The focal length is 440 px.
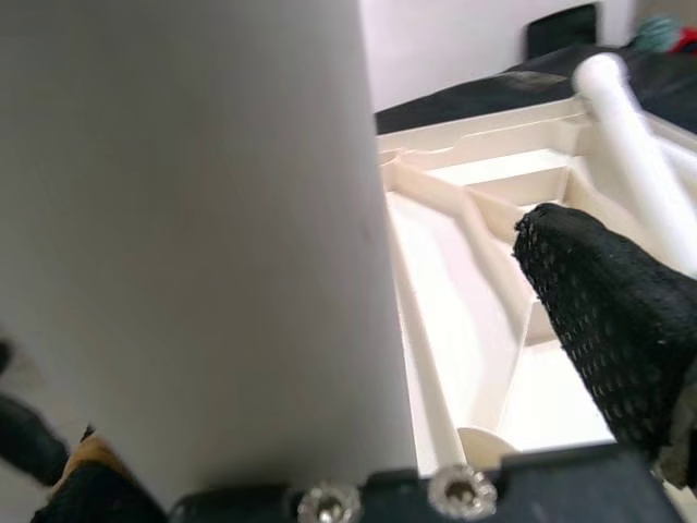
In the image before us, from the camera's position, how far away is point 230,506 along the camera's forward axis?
0.055 metres

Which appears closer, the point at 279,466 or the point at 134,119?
the point at 134,119

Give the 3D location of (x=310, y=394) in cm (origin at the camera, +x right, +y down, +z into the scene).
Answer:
(-0.5, 1.9, 6.0)

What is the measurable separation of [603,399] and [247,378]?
57 millimetres

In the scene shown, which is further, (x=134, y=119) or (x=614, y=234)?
(x=614, y=234)

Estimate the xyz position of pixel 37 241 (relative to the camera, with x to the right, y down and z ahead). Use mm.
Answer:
(-32, -1, 46)

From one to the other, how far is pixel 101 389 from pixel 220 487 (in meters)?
0.021

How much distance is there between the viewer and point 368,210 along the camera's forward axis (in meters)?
0.056

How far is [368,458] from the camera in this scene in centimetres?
6.8

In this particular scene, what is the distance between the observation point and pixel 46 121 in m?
0.041

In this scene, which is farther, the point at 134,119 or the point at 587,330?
the point at 587,330

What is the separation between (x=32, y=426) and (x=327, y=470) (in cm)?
23.2

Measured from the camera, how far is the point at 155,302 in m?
0.049

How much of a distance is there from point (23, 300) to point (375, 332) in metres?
0.043

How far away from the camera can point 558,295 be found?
0.083m

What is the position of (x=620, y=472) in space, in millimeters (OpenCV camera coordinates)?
(31, 25, 50)

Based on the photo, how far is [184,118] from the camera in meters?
0.042

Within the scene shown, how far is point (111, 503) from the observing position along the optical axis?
0.062 m

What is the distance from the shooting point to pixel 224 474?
62 millimetres

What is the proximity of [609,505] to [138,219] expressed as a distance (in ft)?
0.192

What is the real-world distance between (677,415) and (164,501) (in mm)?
75
